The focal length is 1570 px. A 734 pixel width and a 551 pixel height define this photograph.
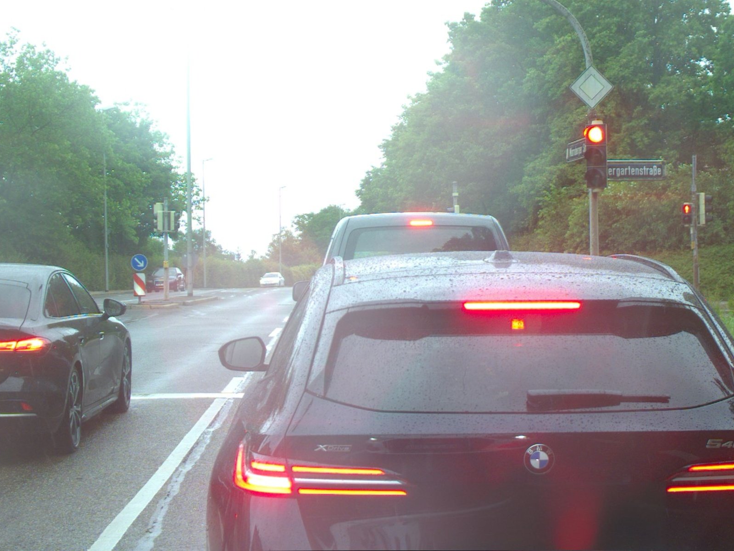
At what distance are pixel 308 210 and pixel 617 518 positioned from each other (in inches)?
305

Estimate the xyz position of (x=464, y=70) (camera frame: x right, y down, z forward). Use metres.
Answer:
(4.31, -9.07, 69.95)

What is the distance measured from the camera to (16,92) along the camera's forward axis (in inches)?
2848

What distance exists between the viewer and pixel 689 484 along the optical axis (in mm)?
4141

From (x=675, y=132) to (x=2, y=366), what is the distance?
49684 millimetres

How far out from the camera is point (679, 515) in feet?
13.9

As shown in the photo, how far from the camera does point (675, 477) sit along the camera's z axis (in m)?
4.17

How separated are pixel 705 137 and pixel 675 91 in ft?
19.8

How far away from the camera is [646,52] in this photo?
58.6 metres

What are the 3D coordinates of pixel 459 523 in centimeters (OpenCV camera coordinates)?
(24, 65, 412)

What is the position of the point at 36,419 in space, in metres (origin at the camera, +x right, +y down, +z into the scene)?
(-2.34, 1.01, 11.16)

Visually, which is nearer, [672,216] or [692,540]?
[692,540]

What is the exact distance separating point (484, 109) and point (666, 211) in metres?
17.3

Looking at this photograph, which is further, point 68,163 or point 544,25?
point 68,163

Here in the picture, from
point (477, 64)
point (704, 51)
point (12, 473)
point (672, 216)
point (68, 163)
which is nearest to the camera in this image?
point (12, 473)

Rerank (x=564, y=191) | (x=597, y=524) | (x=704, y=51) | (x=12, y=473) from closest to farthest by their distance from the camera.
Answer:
(x=597, y=524)
(x=12, y=473)
(x=564, y=191)
(x=704, y=51)

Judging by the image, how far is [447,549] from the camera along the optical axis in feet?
13.4

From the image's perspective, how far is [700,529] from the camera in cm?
413

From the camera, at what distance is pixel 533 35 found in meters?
66.4

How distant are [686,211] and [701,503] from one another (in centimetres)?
4677

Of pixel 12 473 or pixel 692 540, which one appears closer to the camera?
pixel 692 540

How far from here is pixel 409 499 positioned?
13.7ft

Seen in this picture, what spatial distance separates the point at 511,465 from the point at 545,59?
203 ft
